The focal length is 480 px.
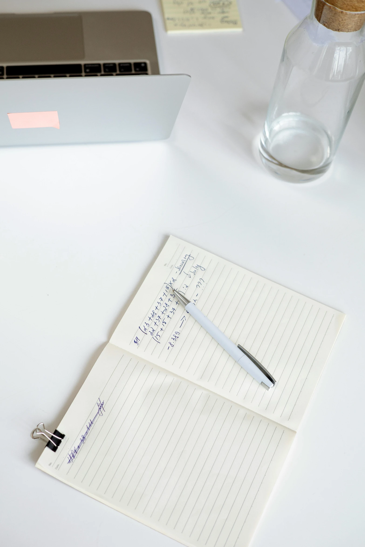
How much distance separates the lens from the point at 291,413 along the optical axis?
0.60 meters

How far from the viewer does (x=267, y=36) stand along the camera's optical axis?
3.03ft

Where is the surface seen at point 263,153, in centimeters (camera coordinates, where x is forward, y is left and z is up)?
(78, -13, 20)

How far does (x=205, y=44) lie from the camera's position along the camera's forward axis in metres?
0.90

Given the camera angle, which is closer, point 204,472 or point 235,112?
point 204,472

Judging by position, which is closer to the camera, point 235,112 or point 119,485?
point 119,485

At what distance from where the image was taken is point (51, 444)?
1.85ft

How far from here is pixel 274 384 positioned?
2.01ft

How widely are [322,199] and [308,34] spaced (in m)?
0.24

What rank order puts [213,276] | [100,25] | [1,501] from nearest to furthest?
[1,501] < [213,276] < [100,25]

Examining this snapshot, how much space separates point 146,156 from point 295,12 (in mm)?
469

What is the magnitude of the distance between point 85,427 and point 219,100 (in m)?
0.59

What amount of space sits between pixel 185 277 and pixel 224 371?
5.7 inches

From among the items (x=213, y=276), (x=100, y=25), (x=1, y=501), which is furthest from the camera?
(x=100, y=25)

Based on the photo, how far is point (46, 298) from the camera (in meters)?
0.65

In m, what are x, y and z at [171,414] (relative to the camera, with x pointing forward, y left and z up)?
(0.59, 0.01, -0.17)

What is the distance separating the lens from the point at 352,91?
0.71 m

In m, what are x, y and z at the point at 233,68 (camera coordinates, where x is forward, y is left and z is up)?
(0.88, -0.09, 0.38)

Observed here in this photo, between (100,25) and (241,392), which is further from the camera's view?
(100,25)

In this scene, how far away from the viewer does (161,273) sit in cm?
68

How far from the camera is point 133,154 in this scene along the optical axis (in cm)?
79

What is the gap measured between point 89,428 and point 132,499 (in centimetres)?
10

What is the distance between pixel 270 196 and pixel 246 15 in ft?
1.38
